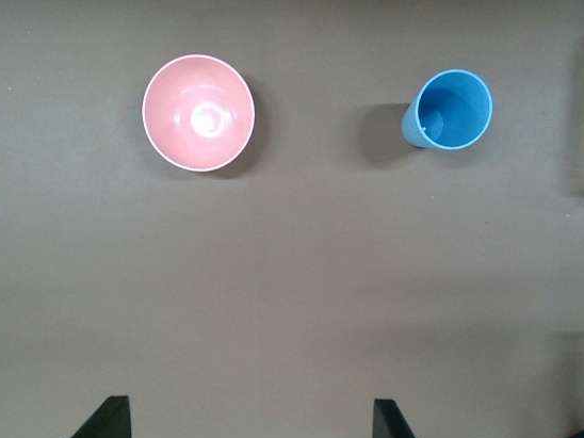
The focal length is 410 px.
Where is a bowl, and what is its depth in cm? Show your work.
Position in the image: (198, 103)
Endpoints: (198, 54), (198, 171)
Size in pixels = 171 − 54 = 117 px
Real size ≈ 13.8 cm
Depth = focal length × real size / size in pixels = 410 × 13.8 / 117 = 48.4 cm
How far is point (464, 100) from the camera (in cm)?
47.8
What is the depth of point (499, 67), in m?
0.529
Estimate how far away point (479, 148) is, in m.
0.544
